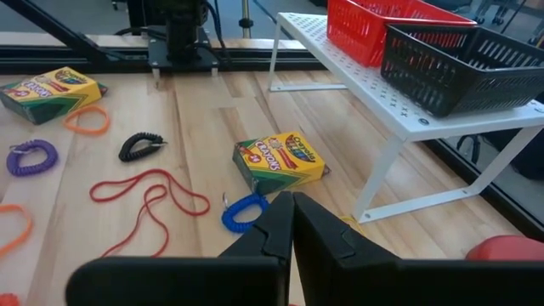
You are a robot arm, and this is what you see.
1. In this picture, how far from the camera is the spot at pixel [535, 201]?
67.9 inches.
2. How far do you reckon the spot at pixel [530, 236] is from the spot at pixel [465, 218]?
3.0 inches.
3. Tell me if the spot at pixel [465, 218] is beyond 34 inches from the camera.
No.
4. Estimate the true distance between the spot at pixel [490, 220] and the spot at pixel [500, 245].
3.0 inches.
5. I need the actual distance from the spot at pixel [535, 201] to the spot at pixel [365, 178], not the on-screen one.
81.2 inches.
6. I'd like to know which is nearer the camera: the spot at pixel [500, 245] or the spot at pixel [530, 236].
The spot at pixel [500, 245].
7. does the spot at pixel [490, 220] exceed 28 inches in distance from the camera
No.
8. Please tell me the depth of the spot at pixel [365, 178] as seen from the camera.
15.0 inches.
